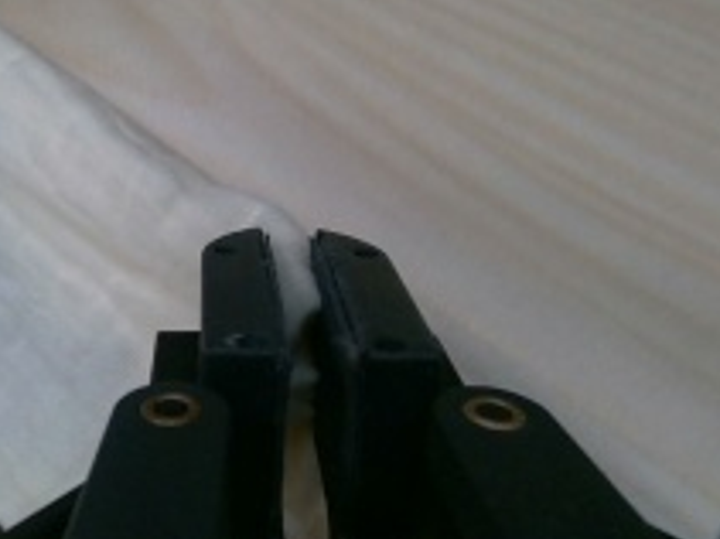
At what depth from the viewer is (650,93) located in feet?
0.570

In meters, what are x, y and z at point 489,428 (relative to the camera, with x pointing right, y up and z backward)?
(0.011, -0.014, -0.071)

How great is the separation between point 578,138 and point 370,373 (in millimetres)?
109

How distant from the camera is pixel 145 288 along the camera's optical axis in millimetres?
124

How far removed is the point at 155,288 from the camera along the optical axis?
0.124 m

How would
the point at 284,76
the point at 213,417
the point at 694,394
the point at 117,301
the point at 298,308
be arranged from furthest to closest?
the point at 284,76, the point at 694,394, the point at 117,301, the point at 298,308, the point at 213,417

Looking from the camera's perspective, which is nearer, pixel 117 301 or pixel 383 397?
pixel 383 397

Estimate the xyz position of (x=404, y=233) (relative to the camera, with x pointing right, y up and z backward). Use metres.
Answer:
(0.008, 0.007, -0.155)

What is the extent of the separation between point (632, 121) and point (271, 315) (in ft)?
0.385

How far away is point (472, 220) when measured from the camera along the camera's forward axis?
15.7 centimetres

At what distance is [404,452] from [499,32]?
130mm

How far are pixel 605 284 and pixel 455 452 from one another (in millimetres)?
94

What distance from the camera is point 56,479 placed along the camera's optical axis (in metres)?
0.109

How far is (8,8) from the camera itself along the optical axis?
17.8cm

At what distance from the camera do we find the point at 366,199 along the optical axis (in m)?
0.158

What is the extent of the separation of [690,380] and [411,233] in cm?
5.5

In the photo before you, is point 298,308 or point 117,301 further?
point 117,301

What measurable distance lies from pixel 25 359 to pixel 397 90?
101mm

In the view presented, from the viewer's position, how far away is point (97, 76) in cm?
16.9

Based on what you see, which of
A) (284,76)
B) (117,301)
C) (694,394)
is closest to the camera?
(117,301)

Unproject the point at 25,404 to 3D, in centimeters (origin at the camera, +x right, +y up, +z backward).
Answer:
(-5.5, -2.2, -11.5)

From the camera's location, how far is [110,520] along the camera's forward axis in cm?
5.4

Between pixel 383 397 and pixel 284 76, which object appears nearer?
pixel 383 397
